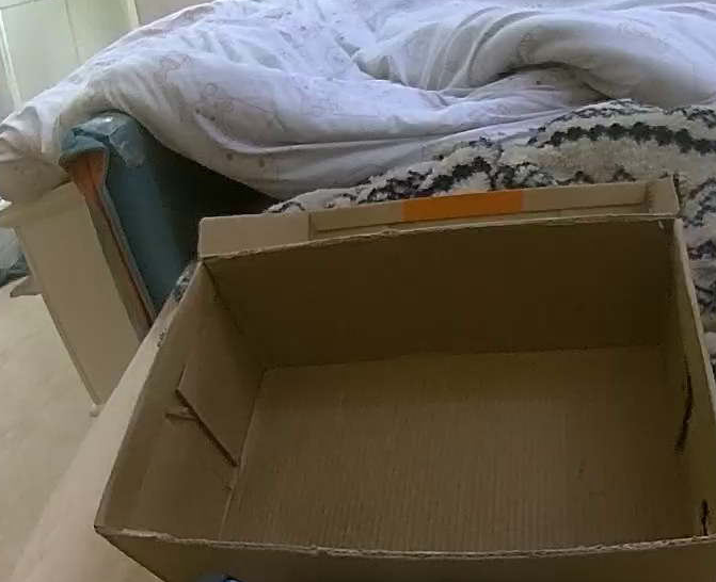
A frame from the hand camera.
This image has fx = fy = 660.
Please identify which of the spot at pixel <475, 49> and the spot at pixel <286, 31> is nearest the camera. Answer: spot at pixel <475, 49>
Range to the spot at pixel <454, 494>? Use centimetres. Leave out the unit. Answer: 35
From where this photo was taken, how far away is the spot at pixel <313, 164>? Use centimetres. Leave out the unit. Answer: 74
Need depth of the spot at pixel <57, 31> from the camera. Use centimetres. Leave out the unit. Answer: 318
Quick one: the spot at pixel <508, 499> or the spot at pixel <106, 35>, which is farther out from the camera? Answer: spot at pixel <106, 35>
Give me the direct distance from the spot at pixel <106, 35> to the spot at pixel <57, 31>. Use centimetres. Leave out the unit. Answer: 42
